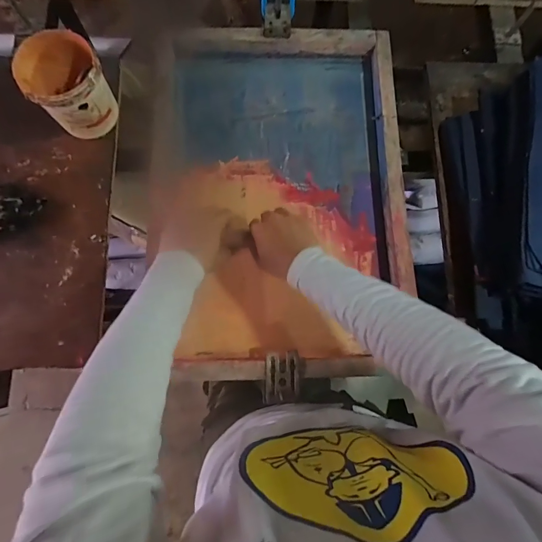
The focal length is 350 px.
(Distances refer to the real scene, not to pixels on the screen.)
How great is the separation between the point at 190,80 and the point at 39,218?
0.390 m

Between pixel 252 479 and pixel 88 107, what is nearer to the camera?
pixel 252 479

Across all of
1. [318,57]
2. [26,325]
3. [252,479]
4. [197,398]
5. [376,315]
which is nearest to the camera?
[252,479]

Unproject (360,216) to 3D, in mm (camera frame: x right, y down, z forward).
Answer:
(166, -101, 646)

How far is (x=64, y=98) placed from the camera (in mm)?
550

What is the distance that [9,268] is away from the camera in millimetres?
608

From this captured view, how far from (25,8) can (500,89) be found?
980 millimetres

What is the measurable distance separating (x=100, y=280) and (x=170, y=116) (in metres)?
0.333

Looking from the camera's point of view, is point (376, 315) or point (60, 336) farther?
point (60, 336)

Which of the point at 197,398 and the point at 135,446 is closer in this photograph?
the point at 135,446

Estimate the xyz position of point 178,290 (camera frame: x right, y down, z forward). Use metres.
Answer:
(-0.118, 0.025, 0.447)

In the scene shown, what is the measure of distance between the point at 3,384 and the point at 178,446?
2.735 feet

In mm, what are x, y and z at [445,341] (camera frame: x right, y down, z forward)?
(180, 73, 361)

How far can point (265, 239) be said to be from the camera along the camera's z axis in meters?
0.486

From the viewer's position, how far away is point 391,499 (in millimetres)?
272

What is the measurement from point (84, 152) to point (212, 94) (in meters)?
0.270

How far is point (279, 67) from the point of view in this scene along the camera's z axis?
0.720m

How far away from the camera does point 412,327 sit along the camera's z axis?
1.248 feet

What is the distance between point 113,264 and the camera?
1.306 meters

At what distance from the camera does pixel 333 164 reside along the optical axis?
2.186ft

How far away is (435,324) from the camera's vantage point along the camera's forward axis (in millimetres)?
373

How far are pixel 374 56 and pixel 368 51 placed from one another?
0.015m

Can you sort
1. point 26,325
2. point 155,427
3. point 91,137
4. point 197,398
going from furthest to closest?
point 197,398 > point 91,137 > point 26,325 > point 155,427
